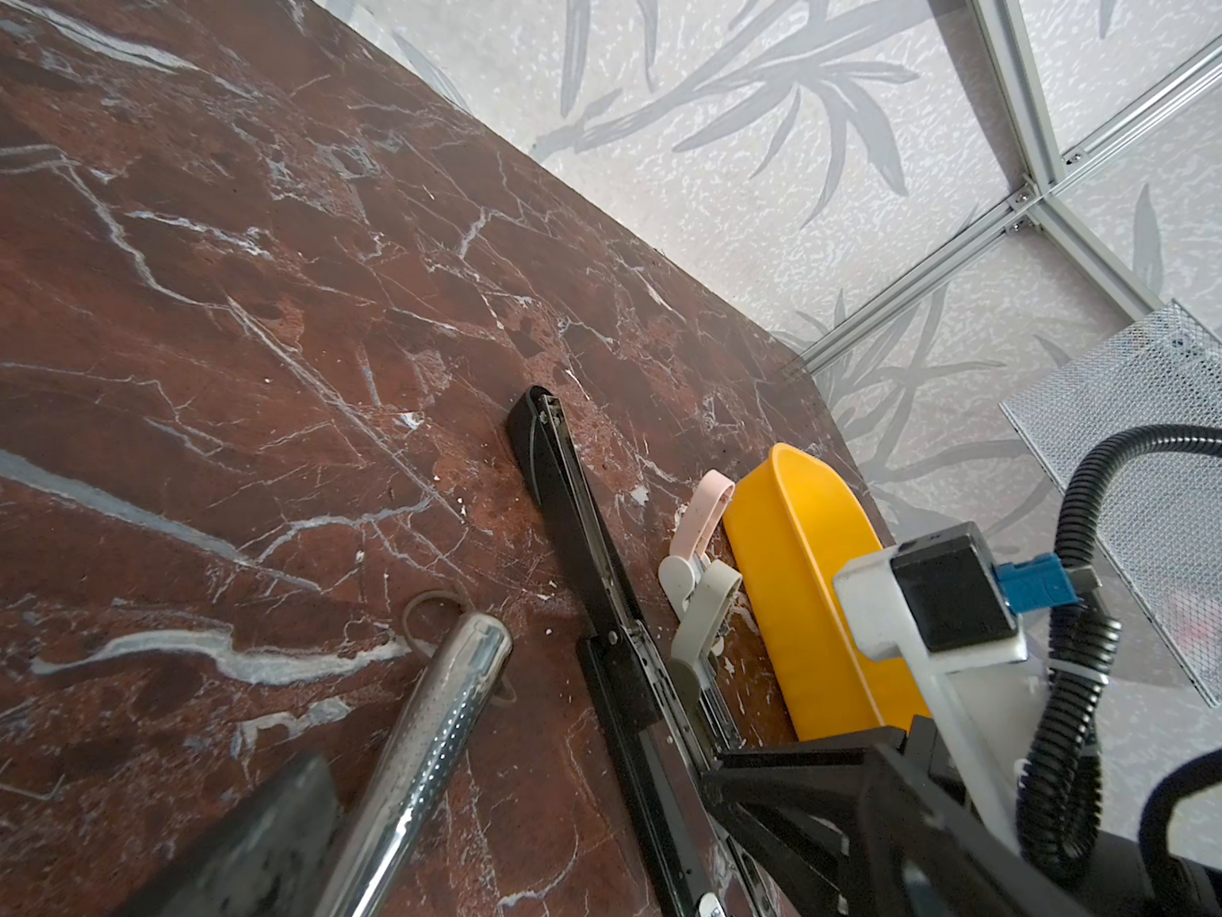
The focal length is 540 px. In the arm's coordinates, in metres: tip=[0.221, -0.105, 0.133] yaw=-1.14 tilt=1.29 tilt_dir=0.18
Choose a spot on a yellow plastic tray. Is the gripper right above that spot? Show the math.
Yellow plastic tray: pixel (779, 507)
Spot straight below the gripper: (349, 863)
Error right in the picture ≈ 0.240 m
Error up in the picture ≈ 0.219 m
Picture right, in the arm's axes = (cos(yaw), sin(yaw)) = (cos(-1.14), sin(-1.14)) = (0.418, -0.909)
Picture up, in the arm's axes = (-sin(yaw), cos(yaw)) = (0.909, 0.418)
Move = error right · picture right + error up · picture up = 0.240 · (0.418, -0.909) + 0.219 · (0.909, 0.418) = (0.299, -0.127) m
Goal = tip + move = (0.221, -0.105) + (0.299, -0.127) = (0.520, -0.232) m
Distance to move = √(0.299² + (-0.127)²) = 0.325 m
Lined up (within 0.02 m)? 0.325 ≥ 0.02, so no
